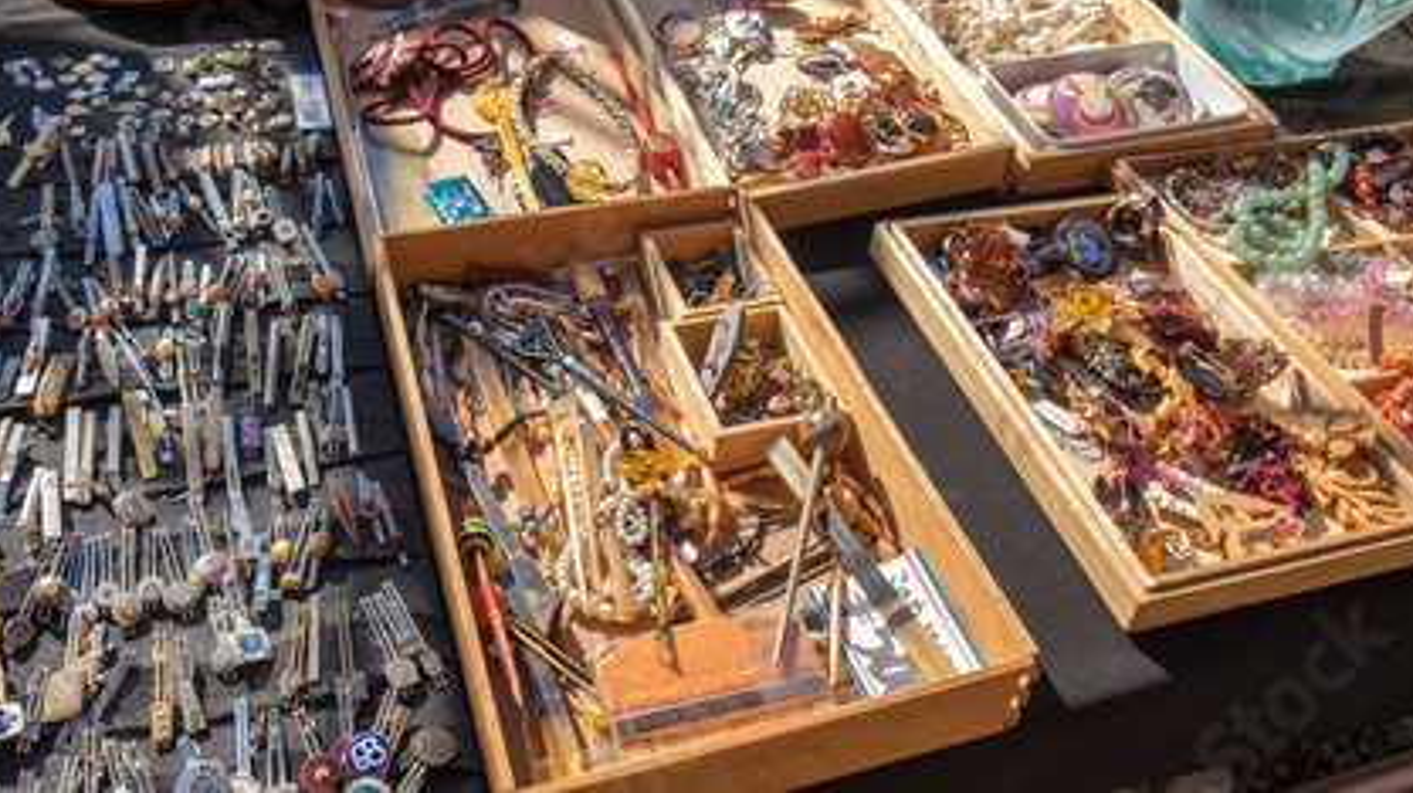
<question>What's the depth to the wooden tray located at x=1075, y=476? (Unit: inches) Roughly is fine. Tell me briefly.</question>
<answer>35 inches from the camera.</answer>
